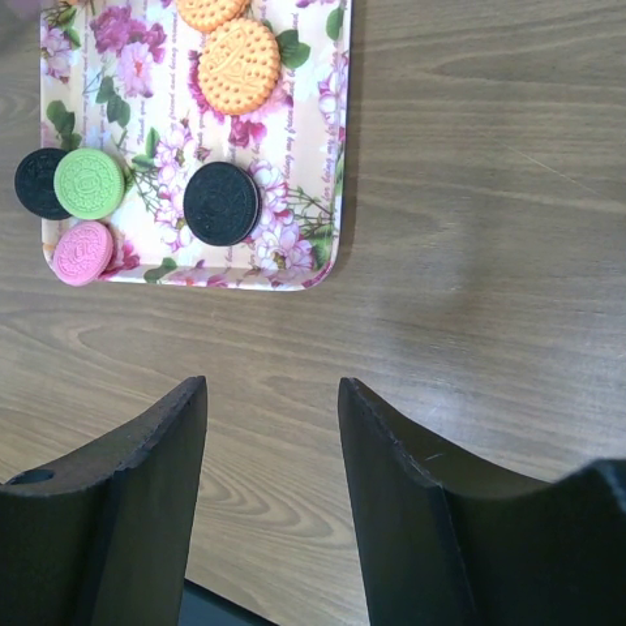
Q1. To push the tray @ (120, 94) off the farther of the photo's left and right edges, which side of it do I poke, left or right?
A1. left

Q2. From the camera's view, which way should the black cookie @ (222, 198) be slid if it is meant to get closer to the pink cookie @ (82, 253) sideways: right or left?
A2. left

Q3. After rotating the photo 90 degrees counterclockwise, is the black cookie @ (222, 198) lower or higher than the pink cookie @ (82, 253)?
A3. higher

